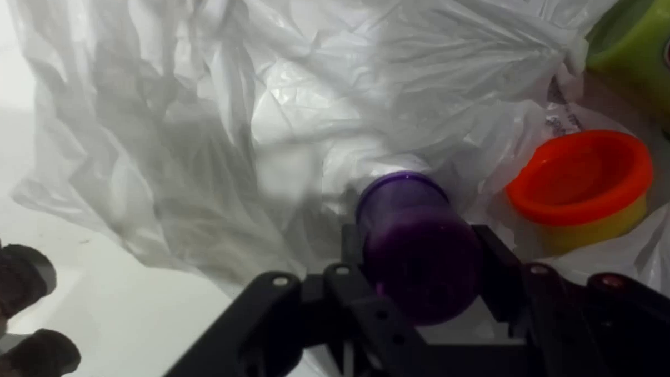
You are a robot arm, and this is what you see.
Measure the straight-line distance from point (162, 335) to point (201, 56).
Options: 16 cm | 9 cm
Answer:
16 cm
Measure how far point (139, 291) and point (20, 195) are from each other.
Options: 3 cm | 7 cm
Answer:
7 cm
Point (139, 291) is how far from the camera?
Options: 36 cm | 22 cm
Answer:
22 cm
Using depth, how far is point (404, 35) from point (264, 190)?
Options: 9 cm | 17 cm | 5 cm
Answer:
9 cm
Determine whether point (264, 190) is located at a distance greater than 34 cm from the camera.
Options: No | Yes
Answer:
No
